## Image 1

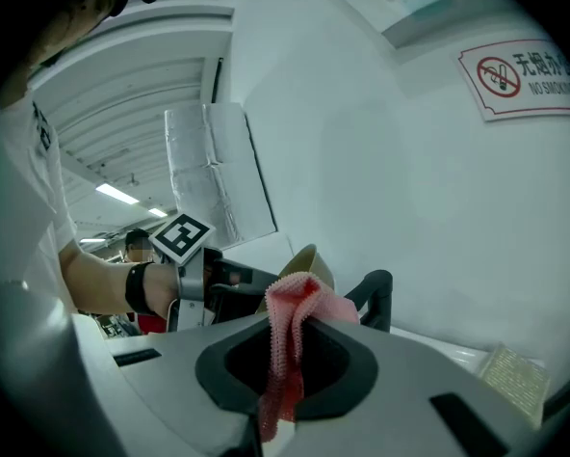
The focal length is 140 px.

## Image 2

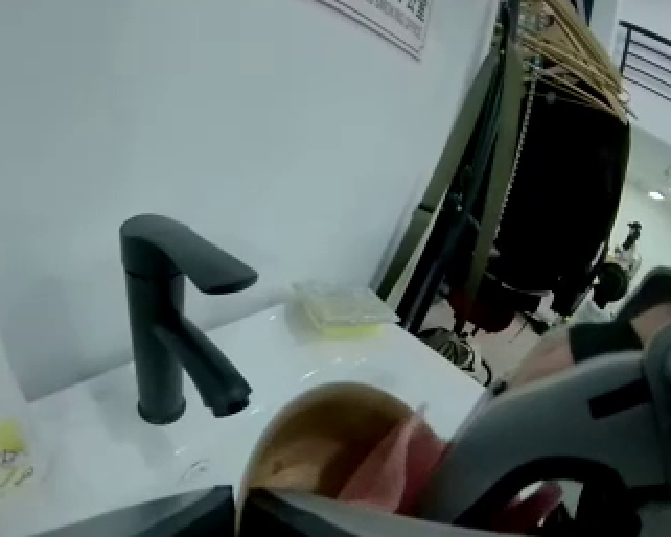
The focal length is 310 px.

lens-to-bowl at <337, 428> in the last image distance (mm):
132
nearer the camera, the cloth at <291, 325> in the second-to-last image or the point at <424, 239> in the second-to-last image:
cloth at <291, 325> in the second-to-last image
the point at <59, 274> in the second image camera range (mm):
197
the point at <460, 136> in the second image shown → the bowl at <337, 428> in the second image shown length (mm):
580
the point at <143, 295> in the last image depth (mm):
169
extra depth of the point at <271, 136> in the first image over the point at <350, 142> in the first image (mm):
228
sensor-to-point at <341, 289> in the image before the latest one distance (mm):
398
